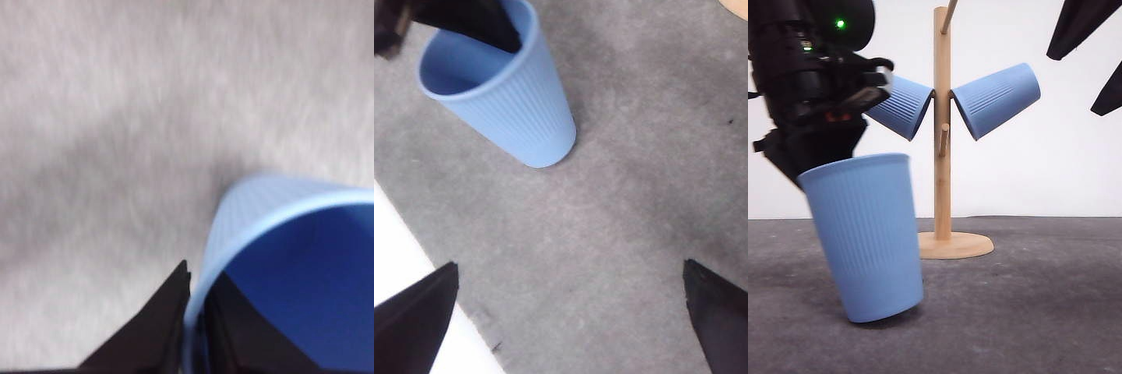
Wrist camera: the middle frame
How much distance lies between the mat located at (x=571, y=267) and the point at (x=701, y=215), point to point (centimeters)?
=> 10.5cm
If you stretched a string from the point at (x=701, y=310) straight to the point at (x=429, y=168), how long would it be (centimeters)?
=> 29.4cm
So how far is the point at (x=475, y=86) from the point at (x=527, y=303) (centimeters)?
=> 16.5cm
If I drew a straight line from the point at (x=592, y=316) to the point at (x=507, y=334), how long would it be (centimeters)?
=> 6.9cm
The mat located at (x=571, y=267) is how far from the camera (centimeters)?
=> 28.6cm
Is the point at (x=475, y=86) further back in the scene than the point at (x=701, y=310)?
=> yes
